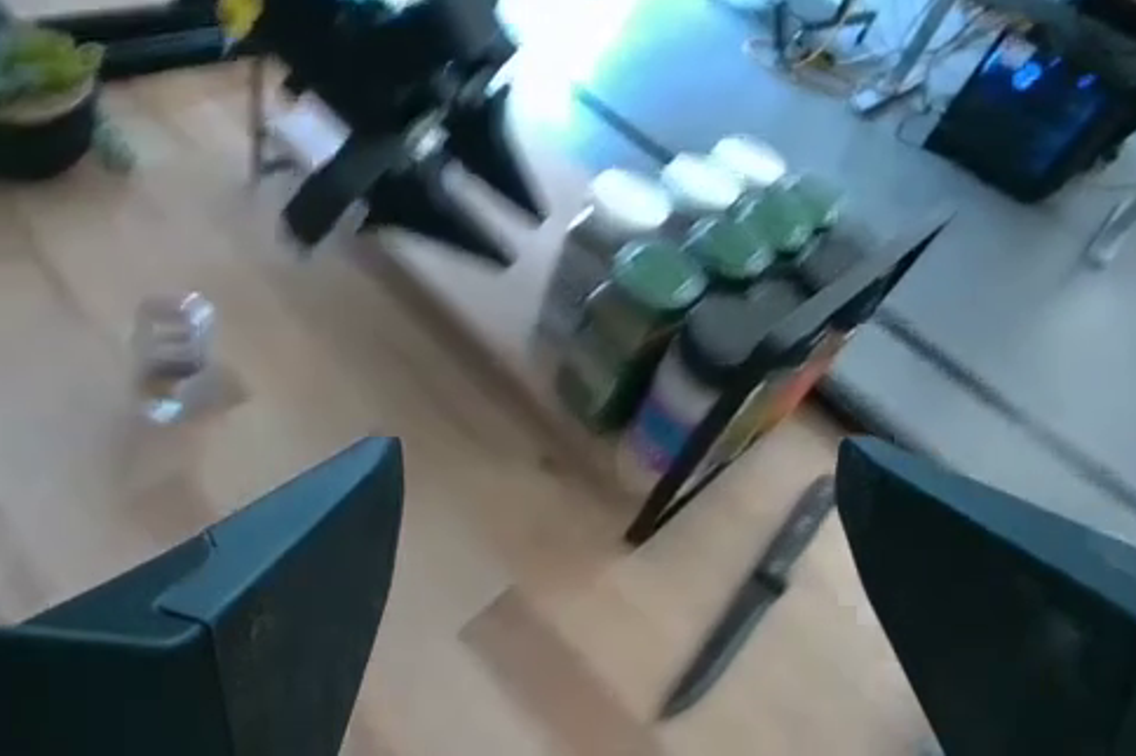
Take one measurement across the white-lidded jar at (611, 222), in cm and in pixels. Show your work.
True size ≈ 9.2 cm
Edges: (543, 302), (649, 179)
Size in the image = √((649 - 543)² + (302 - 179)²) = 162 px
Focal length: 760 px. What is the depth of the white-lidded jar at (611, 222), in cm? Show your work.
Distance from the camera = focal length · true size / size in the image = 760 · 9.2 / 162 = 43.2 cm
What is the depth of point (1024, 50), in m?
2.68
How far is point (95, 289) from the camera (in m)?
0.47
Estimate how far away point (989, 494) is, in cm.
8.5
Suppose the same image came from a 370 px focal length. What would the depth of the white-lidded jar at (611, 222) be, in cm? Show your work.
Distance from the camera = focal length · true size / size in the image = 370 · 9.2 / 162 = 21.0 cm
